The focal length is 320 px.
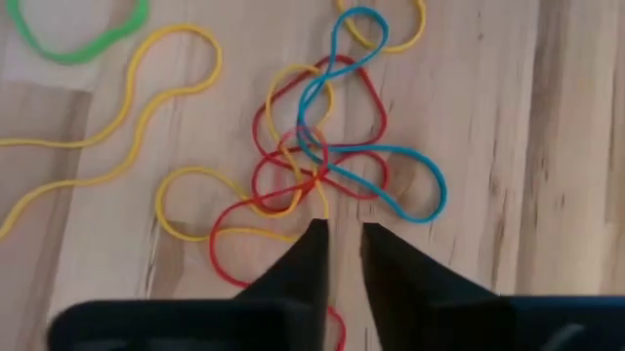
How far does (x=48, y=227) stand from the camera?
0.481 feet

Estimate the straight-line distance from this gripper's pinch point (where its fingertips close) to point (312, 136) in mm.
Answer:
62

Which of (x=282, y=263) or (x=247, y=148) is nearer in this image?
(x=282, y=263)

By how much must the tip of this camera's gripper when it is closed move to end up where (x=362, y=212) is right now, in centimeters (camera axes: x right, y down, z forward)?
(1.2, -0.1, 4.5)

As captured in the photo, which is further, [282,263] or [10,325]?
[10,325]

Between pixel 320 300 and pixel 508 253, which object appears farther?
pixel 508 253

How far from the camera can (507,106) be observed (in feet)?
0.534

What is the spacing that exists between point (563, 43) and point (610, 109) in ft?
0.140

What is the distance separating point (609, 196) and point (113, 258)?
0.248 metres

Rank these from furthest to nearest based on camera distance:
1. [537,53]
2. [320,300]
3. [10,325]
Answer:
[537,53], [10,325], [320,300]

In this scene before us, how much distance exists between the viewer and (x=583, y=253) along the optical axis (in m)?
0.158

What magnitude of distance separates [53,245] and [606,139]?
0.918 feet

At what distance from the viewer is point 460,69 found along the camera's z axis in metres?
0.163

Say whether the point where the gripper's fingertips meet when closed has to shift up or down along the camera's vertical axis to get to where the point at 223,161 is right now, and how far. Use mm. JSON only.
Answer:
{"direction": "up", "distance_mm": 26}

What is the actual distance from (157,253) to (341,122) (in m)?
0.108

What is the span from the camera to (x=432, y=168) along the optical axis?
0.157m

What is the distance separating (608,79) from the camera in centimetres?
16.7

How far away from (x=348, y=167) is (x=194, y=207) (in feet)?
0.250

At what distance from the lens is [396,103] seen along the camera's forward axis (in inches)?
6.30

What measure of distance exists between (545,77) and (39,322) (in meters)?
0.275

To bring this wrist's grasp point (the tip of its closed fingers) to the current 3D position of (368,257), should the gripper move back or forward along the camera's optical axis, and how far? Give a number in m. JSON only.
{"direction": "back", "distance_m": 0.019}

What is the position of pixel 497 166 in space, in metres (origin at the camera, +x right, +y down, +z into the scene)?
(0.091, -0.005, 0.160)

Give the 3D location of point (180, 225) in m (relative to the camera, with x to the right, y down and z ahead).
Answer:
(-0.065, 0.023, 0.150)

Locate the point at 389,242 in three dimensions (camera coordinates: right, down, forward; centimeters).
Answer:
(1.9, 1.8, 8.5)

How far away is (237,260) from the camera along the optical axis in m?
0.150

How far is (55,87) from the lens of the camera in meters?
0.152

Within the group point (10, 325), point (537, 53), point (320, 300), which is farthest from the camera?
point (537, 53)
